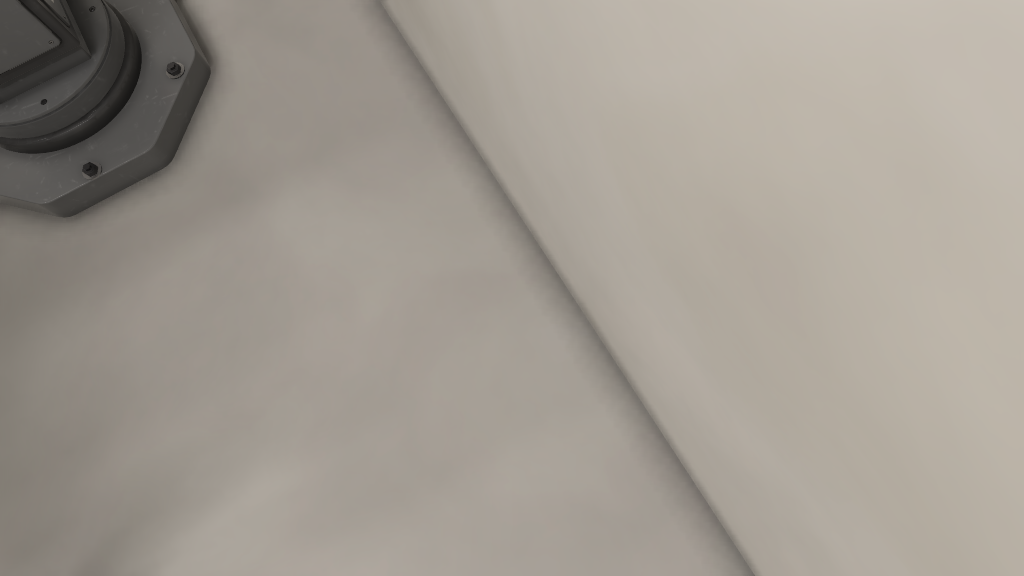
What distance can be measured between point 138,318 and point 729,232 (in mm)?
796

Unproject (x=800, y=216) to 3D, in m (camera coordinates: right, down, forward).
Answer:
(0.120, -0.030, 0.282)

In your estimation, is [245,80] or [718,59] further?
[245,80]

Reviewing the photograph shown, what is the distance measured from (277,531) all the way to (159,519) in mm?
144

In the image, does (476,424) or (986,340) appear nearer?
(986,340)

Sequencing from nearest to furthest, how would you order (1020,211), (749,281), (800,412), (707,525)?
(1020,211) → (749,281) → (800,412) → (707,525)

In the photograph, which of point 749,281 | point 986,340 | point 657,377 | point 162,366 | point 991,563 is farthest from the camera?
point 162,366

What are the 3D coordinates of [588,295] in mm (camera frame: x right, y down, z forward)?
(86, 8, 756)

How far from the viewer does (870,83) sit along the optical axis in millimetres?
207

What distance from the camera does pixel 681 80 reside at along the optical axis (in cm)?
31.2

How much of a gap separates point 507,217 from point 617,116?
485mm

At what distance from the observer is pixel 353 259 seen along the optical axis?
880 millimetres

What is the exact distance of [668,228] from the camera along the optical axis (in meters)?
0.42

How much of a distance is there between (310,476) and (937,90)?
761 millimetres

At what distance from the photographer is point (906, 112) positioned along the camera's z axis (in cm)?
20.0

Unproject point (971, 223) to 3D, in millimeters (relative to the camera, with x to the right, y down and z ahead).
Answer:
(136, -19, 200)

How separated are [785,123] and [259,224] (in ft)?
2.57

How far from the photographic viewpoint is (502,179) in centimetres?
86.0

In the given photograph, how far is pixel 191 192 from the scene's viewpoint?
3.034ft

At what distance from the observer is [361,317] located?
855mm

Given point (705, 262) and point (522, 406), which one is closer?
point (705, 262)

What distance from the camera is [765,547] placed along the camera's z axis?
0.63 meters

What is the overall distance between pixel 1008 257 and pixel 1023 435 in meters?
0.07
